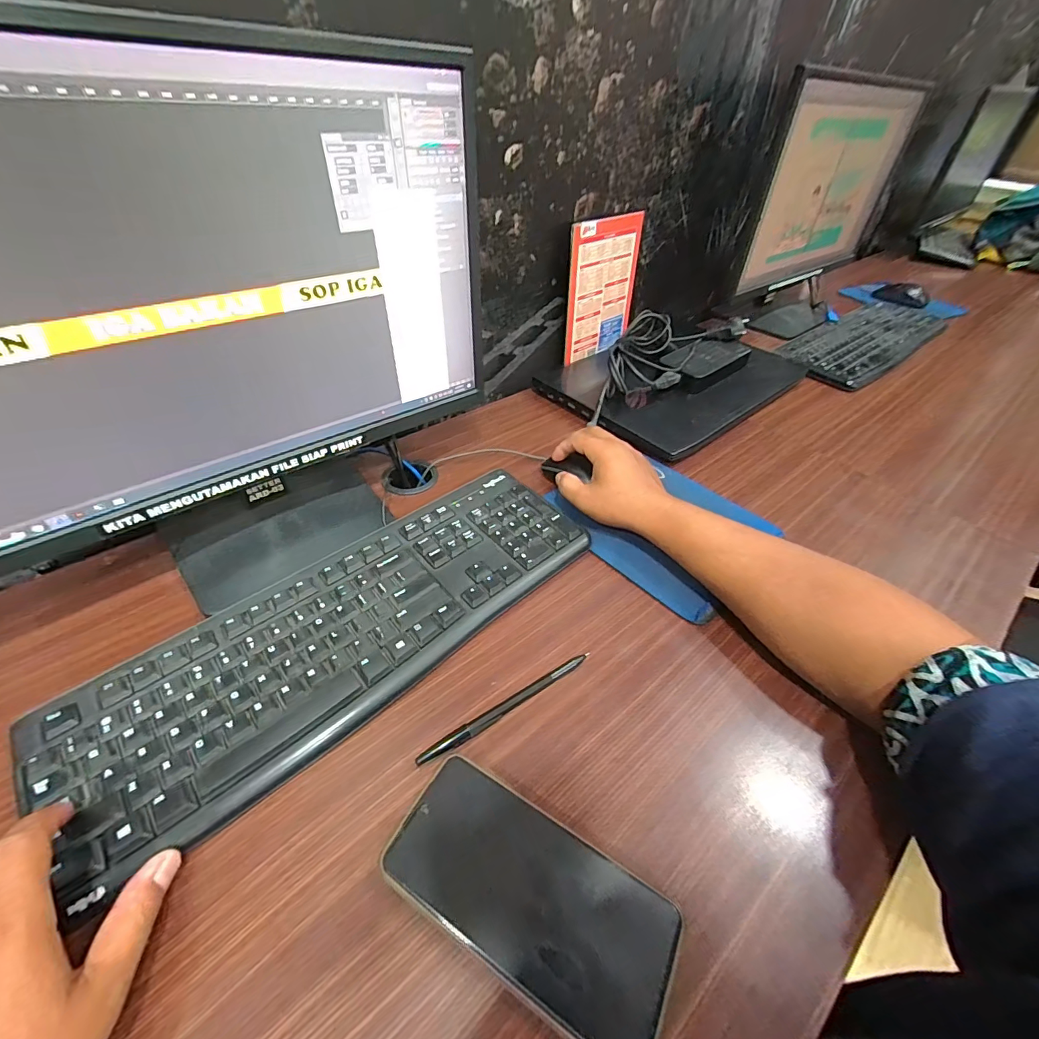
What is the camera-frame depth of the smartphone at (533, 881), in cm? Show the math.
Opposite edges: (404, 819), (665, 1001)
Real span across the line of sight ≈ 18.3 cm
Span in pixels = sqrt((665 - 404)^2 + (1001 - 819)^2) = 318 px
Focal length ≈ 450 px
Depth = focal length * real span / span in pixels = 450 * 18.3 / 318 = 25.9 cm
